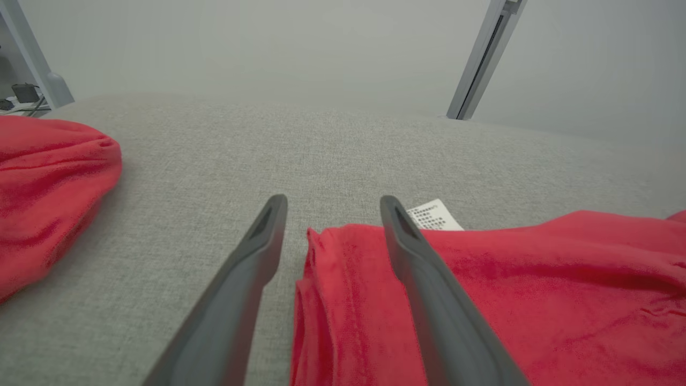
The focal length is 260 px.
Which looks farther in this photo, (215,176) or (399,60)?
(399,60)

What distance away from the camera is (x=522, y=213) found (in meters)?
0.190

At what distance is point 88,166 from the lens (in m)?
0.150

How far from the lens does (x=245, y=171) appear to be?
0.202m

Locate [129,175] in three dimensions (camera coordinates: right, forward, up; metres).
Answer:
(-0.154, 0.187, 0.008)

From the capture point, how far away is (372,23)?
20.05 inches

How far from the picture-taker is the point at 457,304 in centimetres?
6.3

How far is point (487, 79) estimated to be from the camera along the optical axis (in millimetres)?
573

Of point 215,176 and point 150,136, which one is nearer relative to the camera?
point 215,176

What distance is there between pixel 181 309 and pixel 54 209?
82 millimetres

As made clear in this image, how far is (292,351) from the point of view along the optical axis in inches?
4.42

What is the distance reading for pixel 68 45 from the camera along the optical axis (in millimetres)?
564

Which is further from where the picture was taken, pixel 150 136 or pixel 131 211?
pixel 150 136

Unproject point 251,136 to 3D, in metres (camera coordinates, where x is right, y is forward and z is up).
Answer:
(-0.083, 0.243, 0.046)

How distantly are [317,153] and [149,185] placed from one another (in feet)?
0.414

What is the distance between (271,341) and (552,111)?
30.03 inches

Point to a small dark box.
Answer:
(24, 92)

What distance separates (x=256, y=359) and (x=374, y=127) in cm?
22.8
